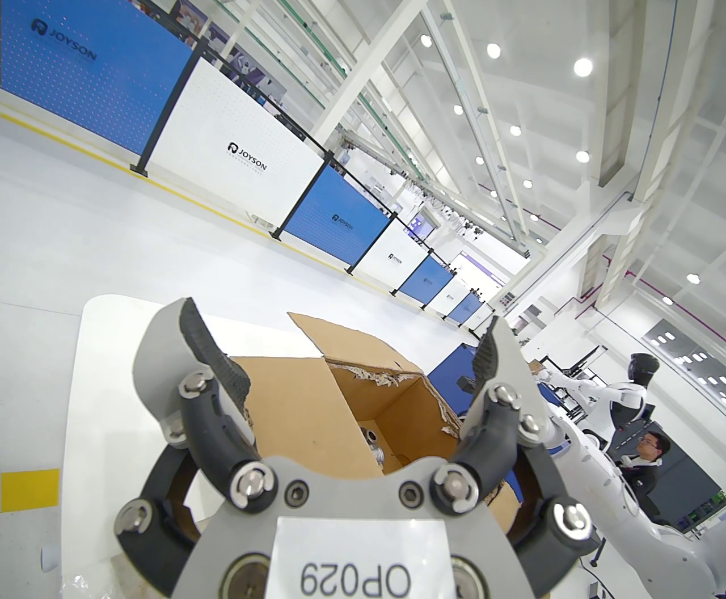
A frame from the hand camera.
Can you see whether the point at (308, 151) or the point at (281, 242) is farther from the camera?
Answer:
point at (281, 242)
What's the range from the camera to the point at (104, 327) in metres?
Answer:
0.35
How far from the camera would you say the point at (613, 77) is in metres?
Answer:
3.88
Estimate the camera's range to the point at (409, 12). (in metres)
Answer:
2.48
I need the actual distance from the point at (409, 12) to the point at (308, 151), not the on-screen one. (in metres)
Answer:
1.68
distance from the point at (281, 242) to the point at (286, 201) in metres?
Answer:
0.48
Do you think the point at (126, 173) or the point at (286, 201) is closer to the camera?
Answer:
point at (126, 173)
